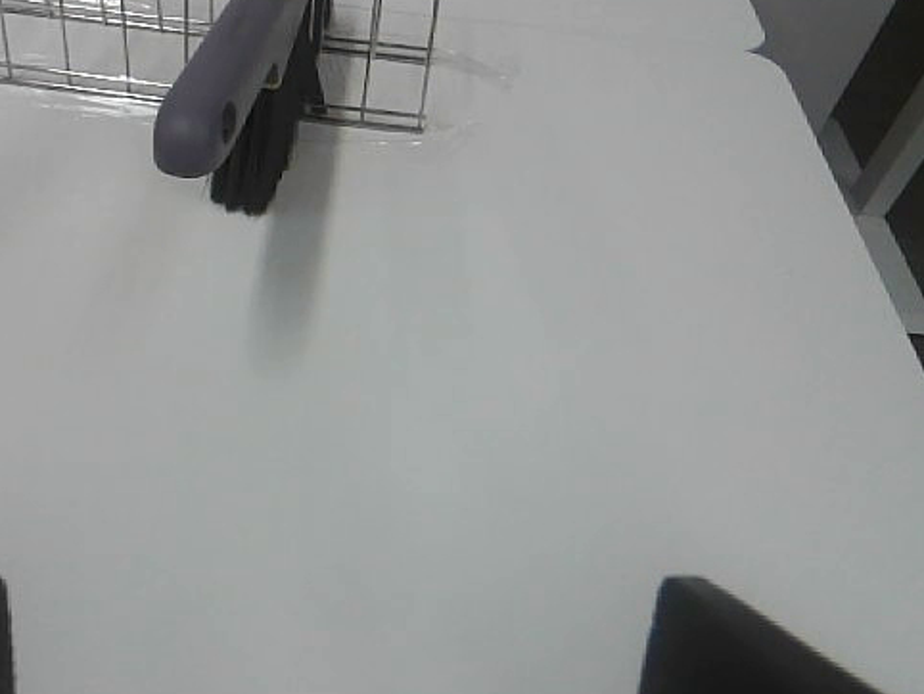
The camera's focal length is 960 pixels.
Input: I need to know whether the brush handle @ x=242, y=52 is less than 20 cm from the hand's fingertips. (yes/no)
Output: no
